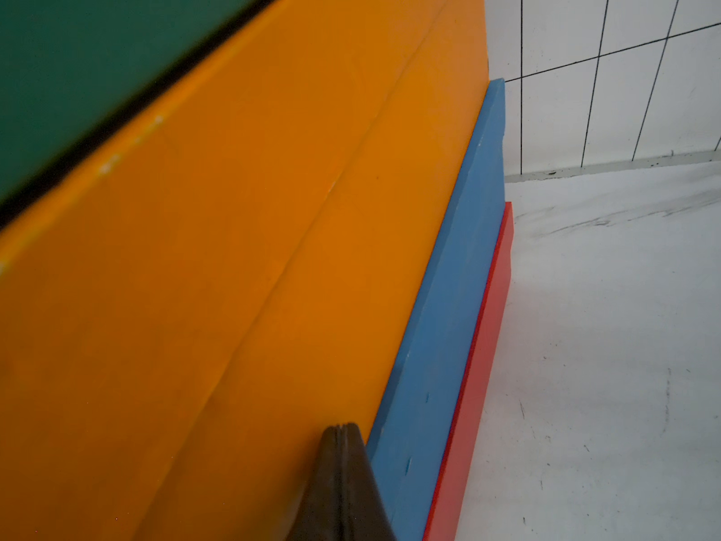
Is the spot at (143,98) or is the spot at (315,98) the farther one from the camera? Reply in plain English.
I'd go with the spot at (315,98).
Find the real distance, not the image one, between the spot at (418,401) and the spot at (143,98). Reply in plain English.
Roughly 142 mm.
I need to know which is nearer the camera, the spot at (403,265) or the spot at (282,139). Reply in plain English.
The spot at (282,139) is closer to the camera.
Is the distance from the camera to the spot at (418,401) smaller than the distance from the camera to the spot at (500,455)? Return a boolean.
true
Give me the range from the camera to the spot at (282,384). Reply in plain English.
Roughly 74 mm from the viewpoint.
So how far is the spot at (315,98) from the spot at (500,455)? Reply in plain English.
My estimate is 339 mm.
